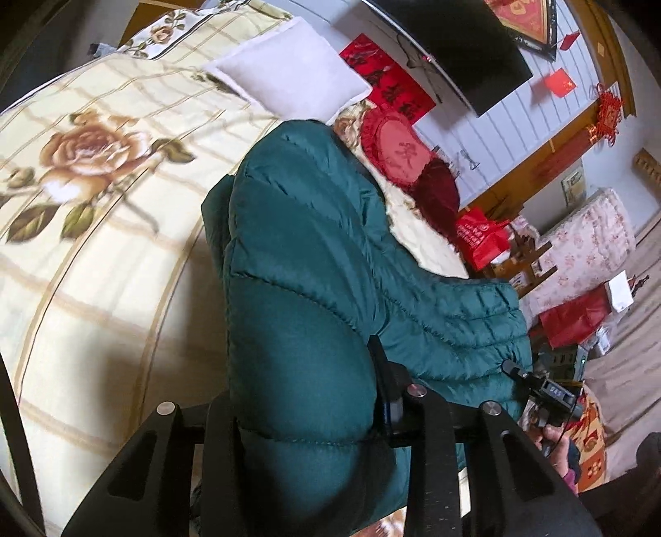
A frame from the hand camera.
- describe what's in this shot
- A gripper is holding a folded teal quilted garment over a bed with a floral cover, with red decorations and a wall-mounted TV in the background.
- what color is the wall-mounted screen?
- black
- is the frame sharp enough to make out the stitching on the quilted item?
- Yes, the stitching lines on it are clearly visible.
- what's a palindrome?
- It's a word or phrase that reads the same forwards and backwards, like "level".
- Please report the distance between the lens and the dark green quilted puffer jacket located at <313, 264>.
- 3.7 inches from the camera.
